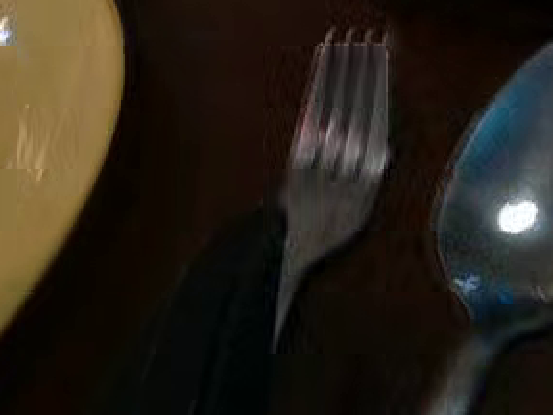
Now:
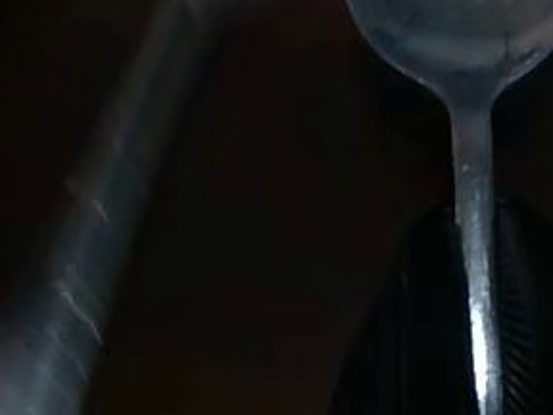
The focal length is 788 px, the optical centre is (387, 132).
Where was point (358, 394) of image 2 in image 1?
on the gripper
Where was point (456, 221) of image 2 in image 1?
on the gripper
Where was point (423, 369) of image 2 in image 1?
on the gripper
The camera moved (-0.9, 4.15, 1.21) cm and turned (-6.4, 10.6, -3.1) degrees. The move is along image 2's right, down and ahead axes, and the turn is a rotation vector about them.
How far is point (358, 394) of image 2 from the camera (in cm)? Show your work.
Match in image 1: it moves with the camera, so can't triangulate
Estimated depth ≈ 7.5 cm
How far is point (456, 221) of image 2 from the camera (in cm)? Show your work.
Match in image 1: it moves with the camera, so can't triangulate
Estimated depth ≈ 9.8 cm
